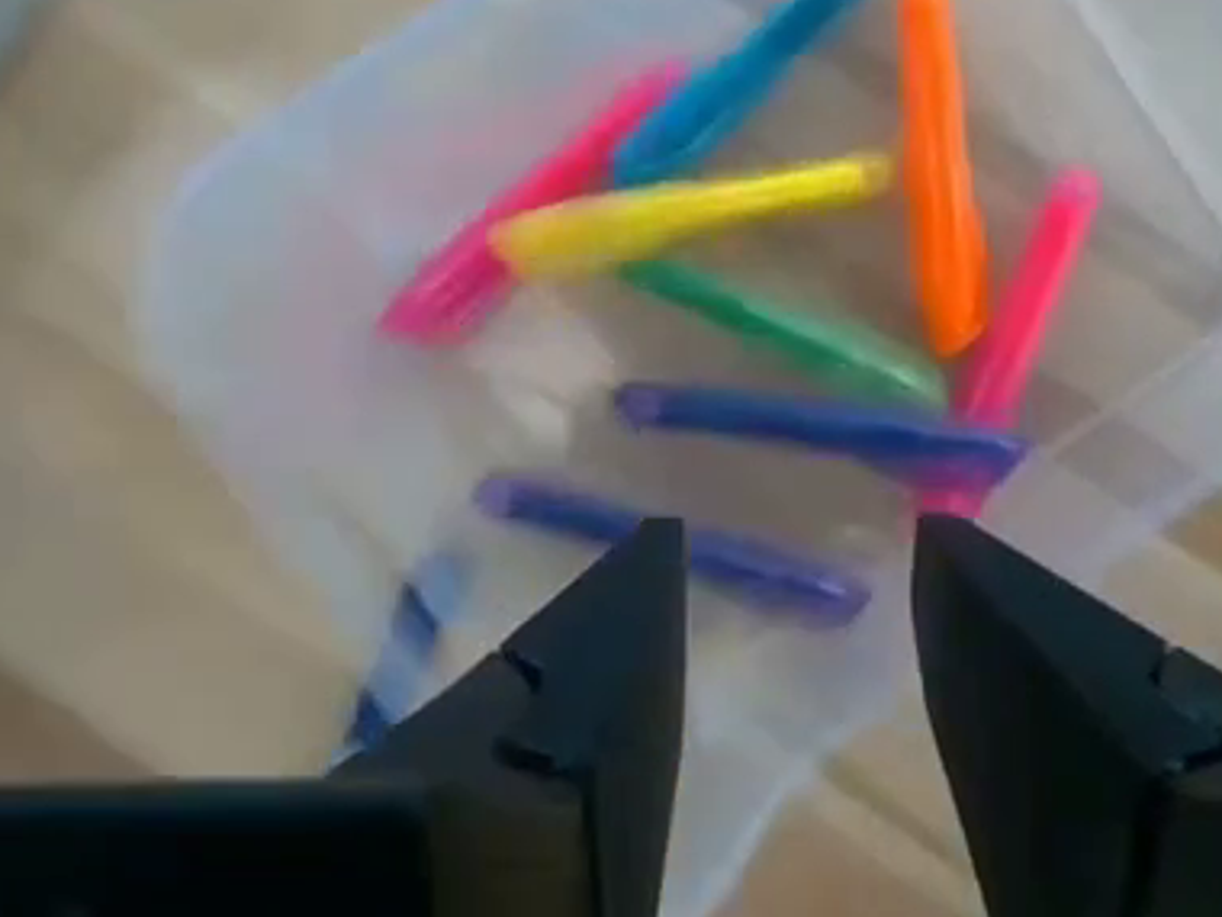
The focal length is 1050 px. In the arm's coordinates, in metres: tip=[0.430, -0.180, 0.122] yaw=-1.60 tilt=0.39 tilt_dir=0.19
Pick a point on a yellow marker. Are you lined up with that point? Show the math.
Yellow marker: at (609, 230)
Spot straight below the gripper: (802, 471)
Gap right in the image ≈ -0.038 m
Gap up in the image ≈ 0.050 m
Image right, in the arm's axes = (cos(yaw), sin(yaw)) = (cos(-1.60), sin(-1.60)) = (-0.029, -1.000)
Image up, in the arm's axes = (-sin(yaw), cos(yaw)) = (1.000, -0.029)
Move = gap right × image right + gap up × image up = -0.038 × (-0.029, -1.000) + 0.050 × (1.000, -0.029) = (0.051, 0.037) m
Target = tip + move = (0.430, -0.180) + (0.051, 0.037) = (0.481, -0.143) m
Length of the move = √(0.051² + 0.037²) = 0.063 m
Lined up (within 0.02 m)? 0.063 ≥ 0.02, so no
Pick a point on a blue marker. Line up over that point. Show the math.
Blue marker: at (943, 455)
Spot straight below the gripper: (802, 471)
Gap right in the image ≈ 0.029 m
Gap up in the image ≈ 0.004 m
Image right, in the arm's axes = (cos(yaw), sin(yaw)) = (cos(-1.60), sin(-1.60)) = (-0.029, -1.000)
Image up, in the arm's axes = (-sin(yaw), cos(yaw)) = (1.000, -0.029)
Move = gap right × image right + gap up × image up = 0.029 × (-0.029, -1.000) + 0.004 × (1.000, -0.029) = (0.003, -0.029) m
Target = tip + move = (0.430, -0.180) + (0.003, -0.029) = (0.433, -0.209) m
Length of the move = √(0.003² + (-0.029)²) = 0.029 m
Lined up to begin with (within 0.02 m)? 0.029 ≥ 0.02, so no
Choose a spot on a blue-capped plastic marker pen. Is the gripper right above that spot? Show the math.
Blue-capped plastic marker pen: at (725, 91)
Spot straight below the gripper: (802, 471)
Gap right in the image ≈ -0.016 m
Gap up in the image ≈ 0.081 m
Image right, in the arm's axes = (cos(yaw), sin(yaw)) = (cos(-1.60), sin(-1.60)) = (-0.029, -1.000)
Image up, in the arm's axes = (-sin(yaw), cos(yaw)) = (1.000, -0.029)
Move = gap right × image right + gap up × image up = -0.016 × (-0.029, -1.000) + 0.081 × (1.000, -0.029) = (0.081, 0.014) m
Target = tip + move = (0.430, -0.180) + (0.081, 0.014) = (0.511, -0.166) m
Length of the move = √(0.081² + 0.014²) = 0.082 m
Lined up (within 0.02 m)? 0.082 ≥ 0.02, so no
